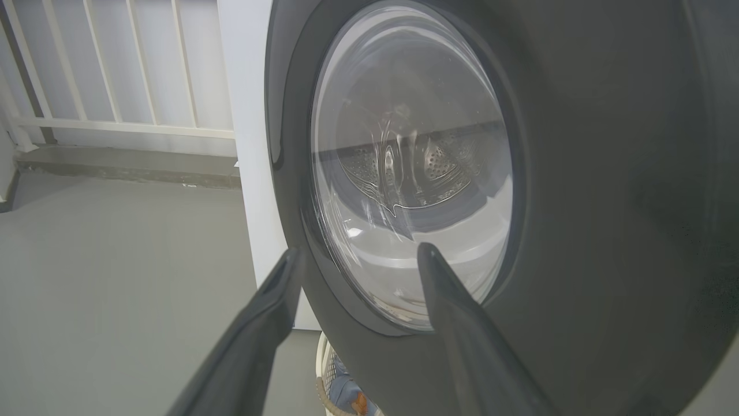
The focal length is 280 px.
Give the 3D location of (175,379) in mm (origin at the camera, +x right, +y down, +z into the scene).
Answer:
(-373, 352, 539)

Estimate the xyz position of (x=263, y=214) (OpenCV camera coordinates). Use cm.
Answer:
(-18.0, 2.5, 49.9)

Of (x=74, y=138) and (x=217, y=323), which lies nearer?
(x=217, y=323)

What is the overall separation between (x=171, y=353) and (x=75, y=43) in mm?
1269

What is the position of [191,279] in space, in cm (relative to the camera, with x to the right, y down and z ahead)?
(-49.0, 22.3, 78.9)

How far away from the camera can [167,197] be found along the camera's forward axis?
3.999ft

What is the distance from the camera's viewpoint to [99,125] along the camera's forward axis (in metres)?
1.194

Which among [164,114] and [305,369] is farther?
[164,114]

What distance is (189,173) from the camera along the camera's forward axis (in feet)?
4.249

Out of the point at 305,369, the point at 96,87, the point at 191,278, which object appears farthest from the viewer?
the point at 96,87

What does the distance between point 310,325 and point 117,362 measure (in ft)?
1.305

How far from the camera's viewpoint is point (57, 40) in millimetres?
1028

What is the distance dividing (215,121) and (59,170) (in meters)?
0.804

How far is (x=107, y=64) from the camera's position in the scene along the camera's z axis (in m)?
1.081

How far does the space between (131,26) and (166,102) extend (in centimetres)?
28.9

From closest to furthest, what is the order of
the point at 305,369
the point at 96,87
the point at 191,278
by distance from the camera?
the point at 305,369
the point at 191,278
the point at 96,87

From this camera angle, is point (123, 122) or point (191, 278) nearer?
point (191, 278)

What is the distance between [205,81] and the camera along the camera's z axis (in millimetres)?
1123

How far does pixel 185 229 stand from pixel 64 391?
0.581m

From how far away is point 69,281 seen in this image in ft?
2.430

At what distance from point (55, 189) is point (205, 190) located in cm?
64.4

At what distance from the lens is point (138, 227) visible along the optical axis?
0.994 m

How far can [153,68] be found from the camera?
1096 mm
